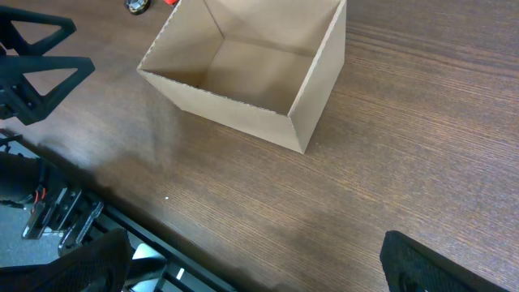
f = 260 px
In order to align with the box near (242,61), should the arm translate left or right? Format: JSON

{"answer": "left"}

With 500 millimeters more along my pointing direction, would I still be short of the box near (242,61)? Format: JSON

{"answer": false}

